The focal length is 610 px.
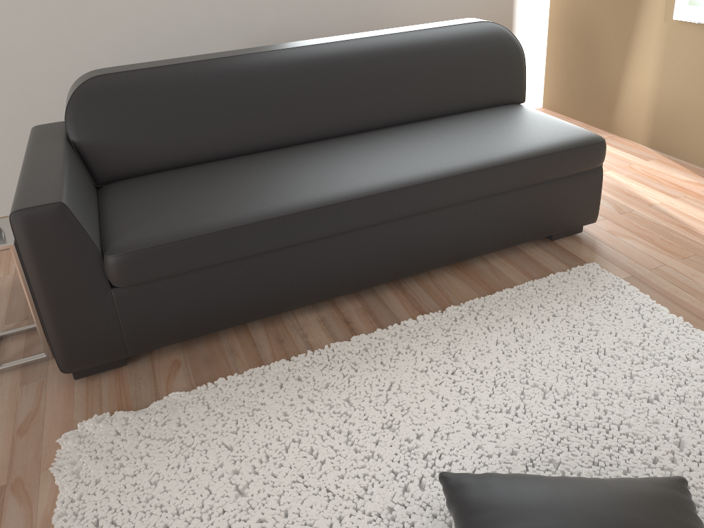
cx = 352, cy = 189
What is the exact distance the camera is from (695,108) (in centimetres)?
323

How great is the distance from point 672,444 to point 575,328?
51 centimetres

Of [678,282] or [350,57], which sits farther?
[350,57]

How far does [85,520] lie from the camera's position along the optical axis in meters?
1.50

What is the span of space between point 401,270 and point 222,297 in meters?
0.69

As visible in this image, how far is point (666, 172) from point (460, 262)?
1.47 metres

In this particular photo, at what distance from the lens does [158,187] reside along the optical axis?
88.7 inches

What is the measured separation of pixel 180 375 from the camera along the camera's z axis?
2.02 meters

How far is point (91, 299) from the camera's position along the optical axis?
1897 mm

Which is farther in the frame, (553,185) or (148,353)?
(553,185)

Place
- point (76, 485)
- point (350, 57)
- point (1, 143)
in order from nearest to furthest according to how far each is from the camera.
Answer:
point (76, 485) → point (350, 57) → point (1, 143)

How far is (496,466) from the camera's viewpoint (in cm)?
157

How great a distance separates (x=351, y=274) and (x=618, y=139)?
2294 millimetres

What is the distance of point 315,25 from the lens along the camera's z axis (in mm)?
3526

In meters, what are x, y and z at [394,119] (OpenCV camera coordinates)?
(0.19, -0.31, 2.71)

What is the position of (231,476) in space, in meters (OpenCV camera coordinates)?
(-0.32, 0.76, 1.59)

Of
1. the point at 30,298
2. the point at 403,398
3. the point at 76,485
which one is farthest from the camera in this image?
the point at 30,298

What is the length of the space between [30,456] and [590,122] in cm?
355

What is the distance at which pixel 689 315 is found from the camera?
2132 millimetres

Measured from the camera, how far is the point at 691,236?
2619 mm

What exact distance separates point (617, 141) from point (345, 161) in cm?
211

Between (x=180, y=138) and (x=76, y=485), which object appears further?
(x=180, y=138)

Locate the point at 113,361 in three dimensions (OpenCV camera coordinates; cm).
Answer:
(-79, 57, 202)
